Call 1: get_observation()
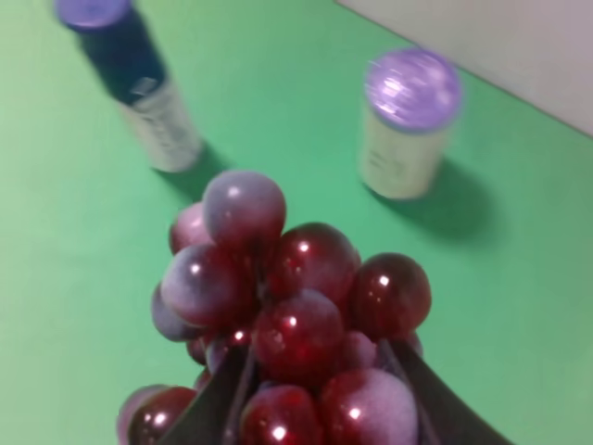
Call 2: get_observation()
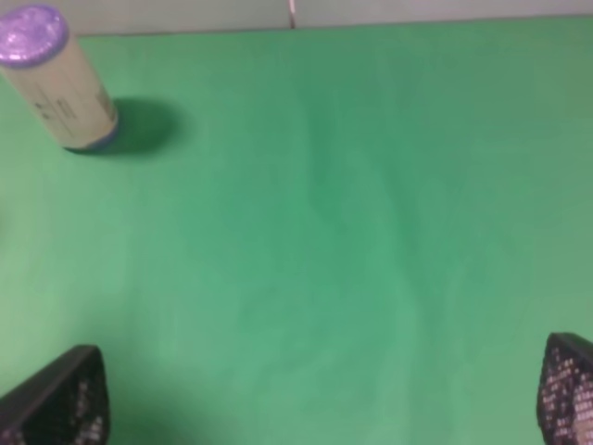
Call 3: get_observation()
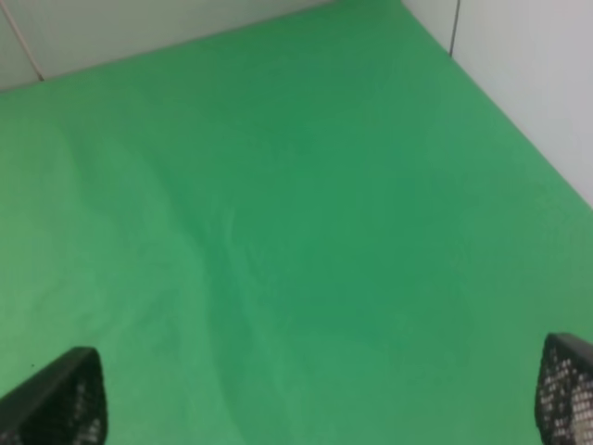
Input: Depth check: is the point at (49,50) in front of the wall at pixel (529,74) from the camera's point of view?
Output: no
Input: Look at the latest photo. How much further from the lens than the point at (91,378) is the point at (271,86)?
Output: about 46.3 cm
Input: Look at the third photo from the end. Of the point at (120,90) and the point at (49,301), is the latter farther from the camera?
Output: yes
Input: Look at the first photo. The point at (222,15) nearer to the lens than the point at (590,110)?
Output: no
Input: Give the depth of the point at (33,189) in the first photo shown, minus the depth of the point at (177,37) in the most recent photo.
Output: -15.3 cm
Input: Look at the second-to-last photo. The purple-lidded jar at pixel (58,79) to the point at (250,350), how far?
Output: about 24.9 cm
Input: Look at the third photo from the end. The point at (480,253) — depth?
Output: about 44.0 cm
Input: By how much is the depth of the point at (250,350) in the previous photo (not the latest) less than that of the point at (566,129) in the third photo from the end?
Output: 8.2 cm
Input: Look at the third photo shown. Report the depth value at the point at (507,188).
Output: about 45.2 cm
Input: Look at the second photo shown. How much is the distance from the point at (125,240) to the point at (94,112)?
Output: about 11.2 cm
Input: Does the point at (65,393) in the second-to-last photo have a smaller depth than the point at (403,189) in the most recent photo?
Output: yes
